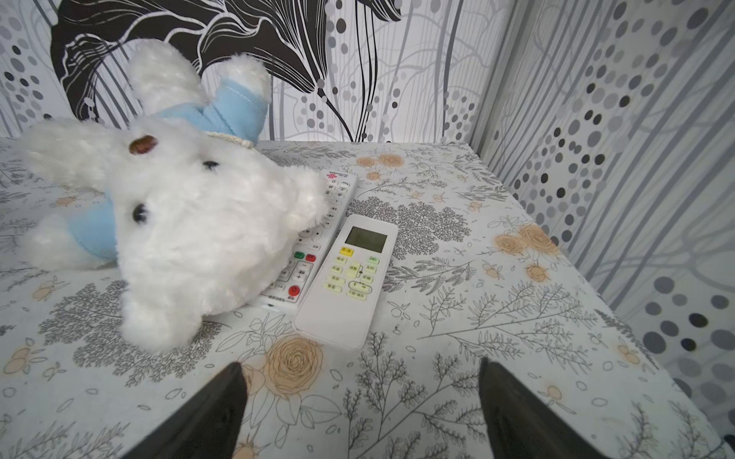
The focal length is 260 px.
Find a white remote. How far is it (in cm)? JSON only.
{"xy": [333, 319], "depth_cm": 18.4}
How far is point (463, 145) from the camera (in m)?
0.458
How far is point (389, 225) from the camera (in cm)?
26.3
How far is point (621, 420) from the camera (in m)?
0.168
